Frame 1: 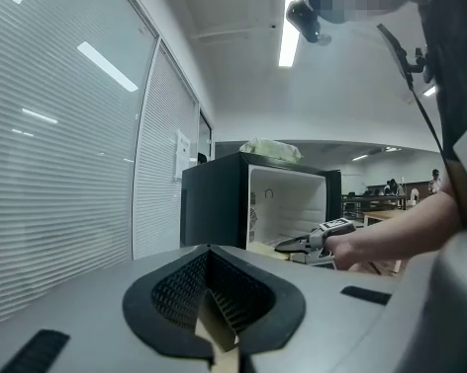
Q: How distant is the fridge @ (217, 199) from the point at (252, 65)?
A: 3.21 metres
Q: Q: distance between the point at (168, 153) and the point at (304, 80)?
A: 3.29 metres
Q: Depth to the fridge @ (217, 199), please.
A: 0.32 metres
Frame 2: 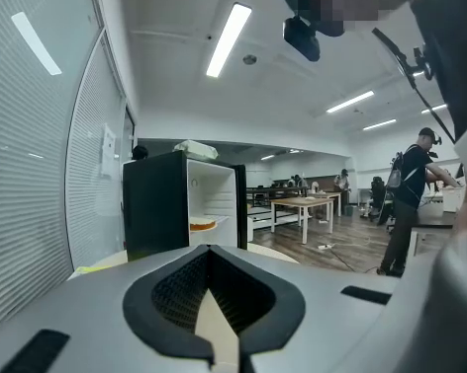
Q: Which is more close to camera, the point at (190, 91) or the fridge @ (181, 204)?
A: The fridge @ (181, 204)
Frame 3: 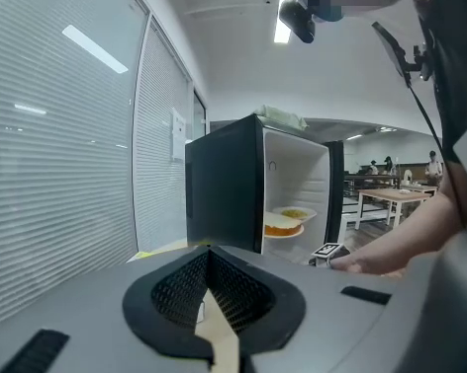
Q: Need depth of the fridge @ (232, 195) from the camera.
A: 0.32 metres
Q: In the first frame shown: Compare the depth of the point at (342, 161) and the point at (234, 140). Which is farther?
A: The point at (342, 161)
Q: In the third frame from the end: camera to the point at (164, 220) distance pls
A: 1.12 metres
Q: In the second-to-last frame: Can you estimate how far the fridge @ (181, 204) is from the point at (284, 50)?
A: 3.51 metres
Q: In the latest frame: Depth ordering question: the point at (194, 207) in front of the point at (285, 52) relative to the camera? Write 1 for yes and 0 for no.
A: 1
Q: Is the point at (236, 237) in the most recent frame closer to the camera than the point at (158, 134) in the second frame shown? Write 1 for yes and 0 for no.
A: 1
